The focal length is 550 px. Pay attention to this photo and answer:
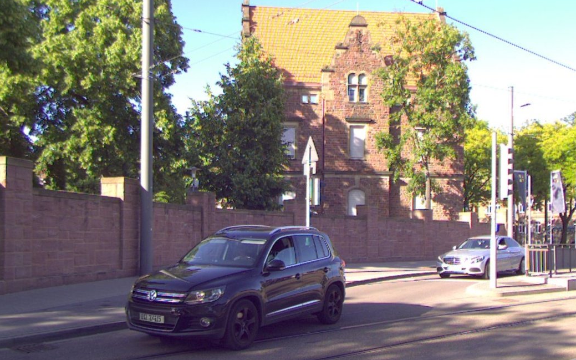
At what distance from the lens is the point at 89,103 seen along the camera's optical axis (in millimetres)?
31966

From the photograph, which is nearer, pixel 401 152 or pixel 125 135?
pixel 125 135

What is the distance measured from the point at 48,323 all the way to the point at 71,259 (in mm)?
5286

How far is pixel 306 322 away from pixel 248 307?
78.2 inches

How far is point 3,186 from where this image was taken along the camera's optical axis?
11.0 m

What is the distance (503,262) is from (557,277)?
13.2 ft

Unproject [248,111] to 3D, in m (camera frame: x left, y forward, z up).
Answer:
(1.95, 26.53, 3.11)

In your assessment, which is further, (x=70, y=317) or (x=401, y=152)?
(x=401, y=152)

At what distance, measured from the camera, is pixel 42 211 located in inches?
478

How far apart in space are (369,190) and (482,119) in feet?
99.8

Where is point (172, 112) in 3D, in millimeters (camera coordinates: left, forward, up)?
(7244, 34160, 4009)

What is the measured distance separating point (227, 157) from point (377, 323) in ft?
53.2

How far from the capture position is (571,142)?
54.4 metres

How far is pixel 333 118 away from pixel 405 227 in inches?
632

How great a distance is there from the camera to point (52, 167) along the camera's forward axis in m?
38.1

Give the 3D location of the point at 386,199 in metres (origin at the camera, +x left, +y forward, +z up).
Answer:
(-7.72, 43.33, -1.54)

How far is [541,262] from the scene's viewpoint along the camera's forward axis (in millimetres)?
16523

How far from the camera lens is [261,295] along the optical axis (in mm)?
7690

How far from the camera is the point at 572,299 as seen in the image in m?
12.7

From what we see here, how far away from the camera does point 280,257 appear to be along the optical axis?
29.7 ft

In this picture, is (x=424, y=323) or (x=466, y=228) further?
(x=466, y=228)

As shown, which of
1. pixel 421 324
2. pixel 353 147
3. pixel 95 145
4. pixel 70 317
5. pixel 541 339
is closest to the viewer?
pixel 541 339

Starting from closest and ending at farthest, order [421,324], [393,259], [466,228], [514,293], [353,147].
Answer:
[421,324], [514,293], [393,259], [466,228], [353,147]
